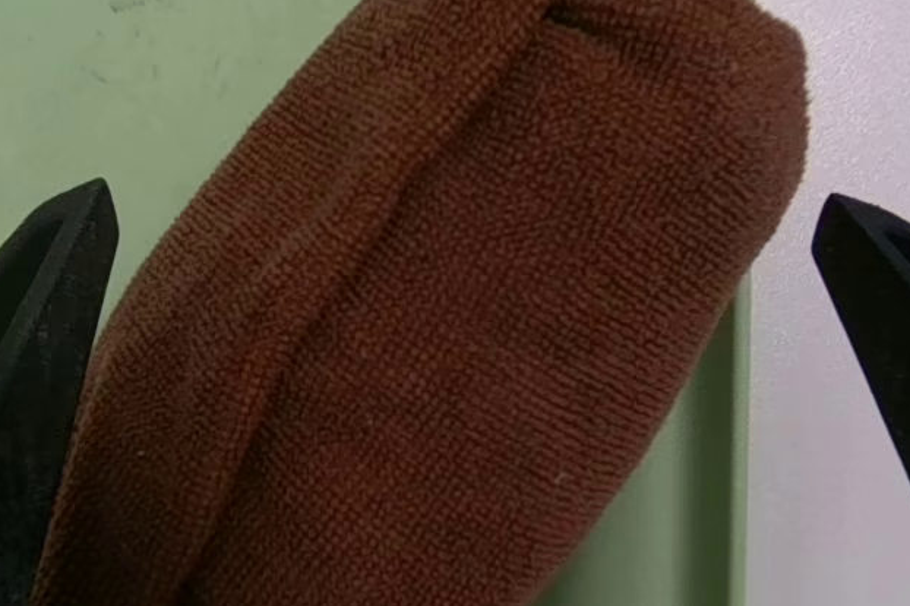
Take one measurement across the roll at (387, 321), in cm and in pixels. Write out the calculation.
Actual size ≈ 7.1 cm
Edges: (208, 181), (612, 497)
Size in pixels = √((612 - 208)² + (497 - 181)²) = 513 px
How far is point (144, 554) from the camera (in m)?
0.112
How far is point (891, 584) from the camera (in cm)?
18.0
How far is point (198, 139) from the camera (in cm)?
17.4
